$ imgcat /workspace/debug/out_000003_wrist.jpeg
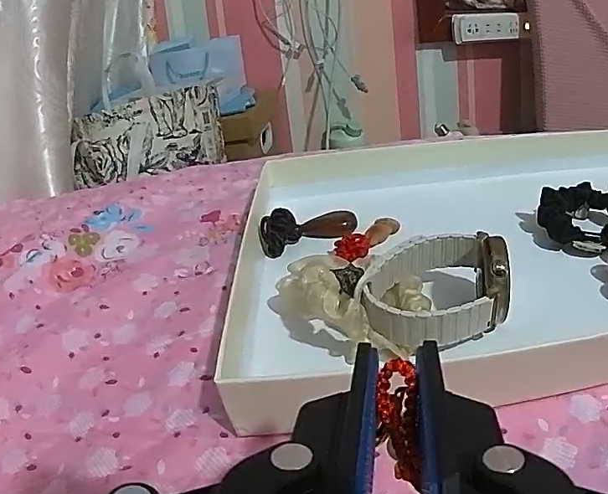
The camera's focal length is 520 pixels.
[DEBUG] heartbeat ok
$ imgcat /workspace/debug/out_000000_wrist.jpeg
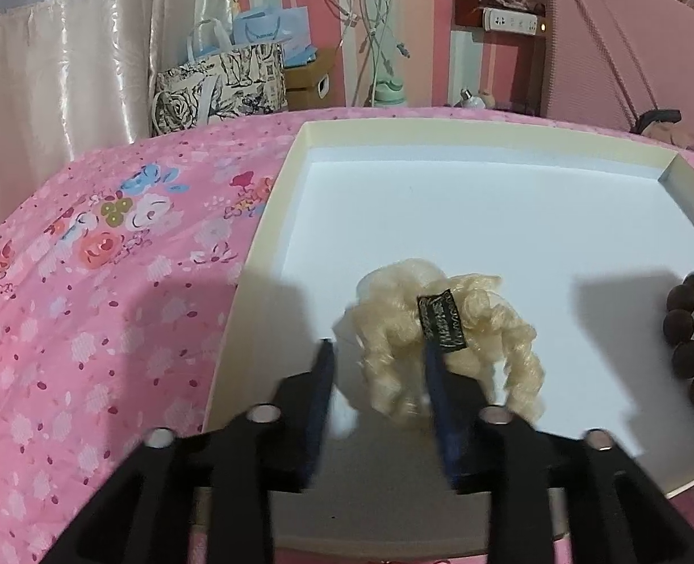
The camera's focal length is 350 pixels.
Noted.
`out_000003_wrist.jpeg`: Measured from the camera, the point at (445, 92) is 1071 mm away.
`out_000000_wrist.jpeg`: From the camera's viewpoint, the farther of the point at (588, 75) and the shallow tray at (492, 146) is the point at (588, 75).
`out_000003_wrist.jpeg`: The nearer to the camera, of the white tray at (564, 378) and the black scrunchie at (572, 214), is the white tray.
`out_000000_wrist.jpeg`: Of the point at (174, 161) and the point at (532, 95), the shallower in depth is the point at (174, 161).
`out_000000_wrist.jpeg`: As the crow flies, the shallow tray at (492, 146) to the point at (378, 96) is 711 mm.
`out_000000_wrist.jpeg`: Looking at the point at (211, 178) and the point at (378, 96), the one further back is the point at (378, 96).
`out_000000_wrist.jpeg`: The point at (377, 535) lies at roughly 96 mm from the camera.
